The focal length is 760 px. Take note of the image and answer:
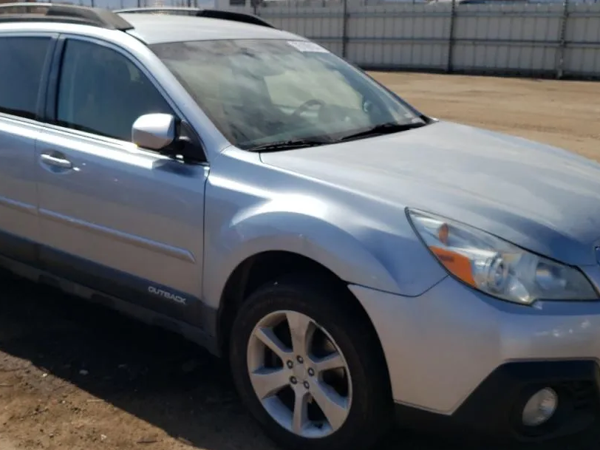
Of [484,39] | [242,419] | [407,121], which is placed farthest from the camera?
[484,39]

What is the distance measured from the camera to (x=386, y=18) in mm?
27338

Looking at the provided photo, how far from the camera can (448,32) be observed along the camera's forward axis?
2573 centimetres

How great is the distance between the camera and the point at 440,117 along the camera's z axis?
14.7m

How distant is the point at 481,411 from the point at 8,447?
2.06 metres

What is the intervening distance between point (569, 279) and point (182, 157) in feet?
5.69

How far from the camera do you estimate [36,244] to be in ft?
13.8

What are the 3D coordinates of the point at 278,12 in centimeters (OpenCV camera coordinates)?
(-88, -845, 3025)

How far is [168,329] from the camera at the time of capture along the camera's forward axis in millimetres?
3712

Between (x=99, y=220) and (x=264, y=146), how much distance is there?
0.97 m

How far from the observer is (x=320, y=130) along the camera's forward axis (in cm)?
380

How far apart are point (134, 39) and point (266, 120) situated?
2.70ft

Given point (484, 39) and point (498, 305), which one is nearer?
point (498, 305)

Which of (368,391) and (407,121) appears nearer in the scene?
(368,391)

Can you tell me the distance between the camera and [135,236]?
3.63 meters

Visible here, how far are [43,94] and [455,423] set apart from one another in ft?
9.21

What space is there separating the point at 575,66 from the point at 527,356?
22.5m

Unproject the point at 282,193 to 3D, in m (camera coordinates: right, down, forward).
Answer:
(-0.07, -0.13, 3.15)

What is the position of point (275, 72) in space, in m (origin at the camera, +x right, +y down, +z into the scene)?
(-0.13, -0.82, 4.10)

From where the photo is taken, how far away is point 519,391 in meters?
2.69

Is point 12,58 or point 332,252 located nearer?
point 332,252

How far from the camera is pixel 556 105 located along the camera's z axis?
16436 millimetres

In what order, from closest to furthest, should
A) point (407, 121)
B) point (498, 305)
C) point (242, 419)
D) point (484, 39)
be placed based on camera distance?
1. point (498, 305)
2. point (242, 419)
3. point (407, 121)
4. point (484, 39)
